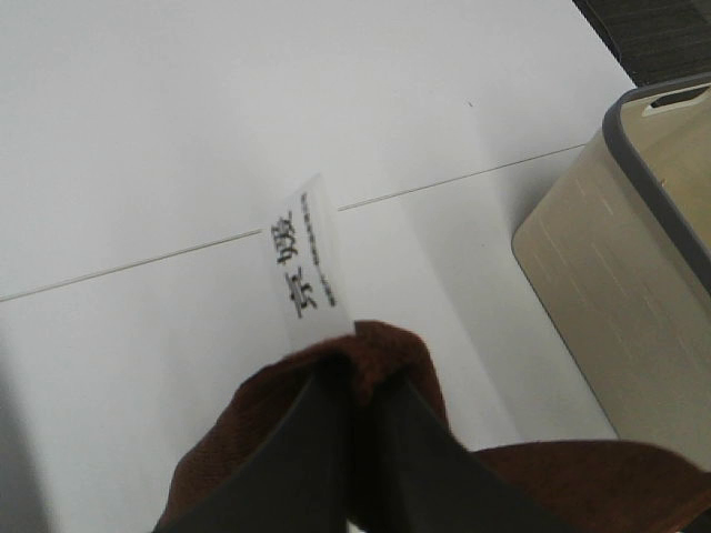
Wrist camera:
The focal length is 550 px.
Which is closer to where the photo was taken from, the spot at pixel (213,110) or the spot at pixel (597,173)? Answer in a sentence. For the spot at pixel (213,110) versus the spot at pixel (597,173), closer to the camera is the spot at pixel (597,173).
Tell me how far it is between the spot at pixel (602,27) and the spot at pixel (233,43). Answer in cm. Answer in a sentence. Taking depth into account, the spot at pixel (602,27) and the spot at pixel (233,43) are 190.8 cm apart.
From the camera, how far is the spot at pixel (157,318)? Answer in cm. Answer in a sentence. Looking through the camera, the spot at pixel (157,318) is about 49.7 cm away.
Depth estimate for the spot at pixel (602,27), please. Answer in cm. Answer in a sentence. The camera is separated from the spot at pixel (602,27) by 211.3 cm.
whether the spot at pixel (602,91) is farther from the viewer than the spot at pixel (233,43) Yes.
